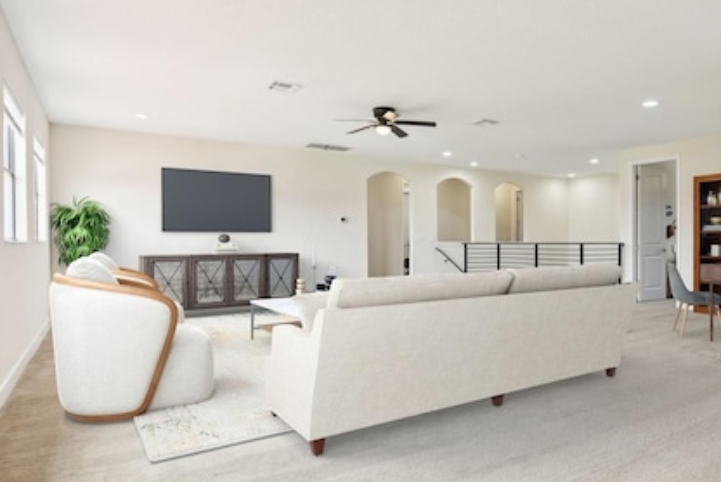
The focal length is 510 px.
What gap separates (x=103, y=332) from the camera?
2968 millimetres

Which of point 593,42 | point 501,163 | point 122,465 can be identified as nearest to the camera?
point 122,465

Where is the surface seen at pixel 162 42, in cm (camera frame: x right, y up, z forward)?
(-144, 146, 395)

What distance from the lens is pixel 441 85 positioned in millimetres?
4797

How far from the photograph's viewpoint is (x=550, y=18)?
3.25 m

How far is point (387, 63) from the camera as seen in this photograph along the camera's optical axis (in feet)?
13.9

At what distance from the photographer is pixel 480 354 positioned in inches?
113

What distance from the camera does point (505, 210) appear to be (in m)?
12.3

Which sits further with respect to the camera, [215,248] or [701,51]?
[215,248]

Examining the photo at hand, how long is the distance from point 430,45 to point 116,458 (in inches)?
129

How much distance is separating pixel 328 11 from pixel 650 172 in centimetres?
685

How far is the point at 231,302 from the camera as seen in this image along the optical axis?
23.9 feet

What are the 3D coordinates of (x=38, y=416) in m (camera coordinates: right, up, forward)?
(-1.85, -1.03, 3.18)

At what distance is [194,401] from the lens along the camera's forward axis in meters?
3.31

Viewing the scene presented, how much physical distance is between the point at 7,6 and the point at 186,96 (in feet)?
6.54

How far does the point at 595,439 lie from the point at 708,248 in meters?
5.84

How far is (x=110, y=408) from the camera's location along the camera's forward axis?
304 cm

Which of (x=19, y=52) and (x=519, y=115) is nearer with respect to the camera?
(x=19, y=52)

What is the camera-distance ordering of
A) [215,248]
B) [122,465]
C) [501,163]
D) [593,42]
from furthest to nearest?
[501,163], [215,248], [593,42], [122,465]

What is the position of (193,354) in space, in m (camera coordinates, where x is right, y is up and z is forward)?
(-1.02, -0.71, 3.30)

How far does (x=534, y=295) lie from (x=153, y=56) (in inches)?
136

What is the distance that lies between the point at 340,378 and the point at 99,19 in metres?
2.90

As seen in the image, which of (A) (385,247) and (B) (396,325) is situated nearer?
(B) (396,325)
